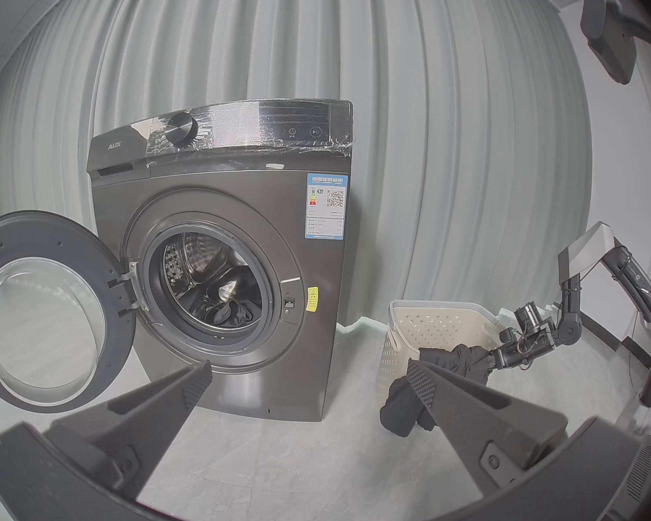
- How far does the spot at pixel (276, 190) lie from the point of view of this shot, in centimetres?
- 33.2 centimetres.
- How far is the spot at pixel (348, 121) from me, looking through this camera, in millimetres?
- 300 millimetres.
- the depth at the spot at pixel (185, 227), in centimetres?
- 34.6 centimetres.
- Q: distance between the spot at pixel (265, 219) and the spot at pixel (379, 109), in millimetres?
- 774 millimetres.
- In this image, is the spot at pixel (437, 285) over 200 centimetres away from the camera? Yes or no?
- No.
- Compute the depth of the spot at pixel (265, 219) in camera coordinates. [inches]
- 13.9 inches.
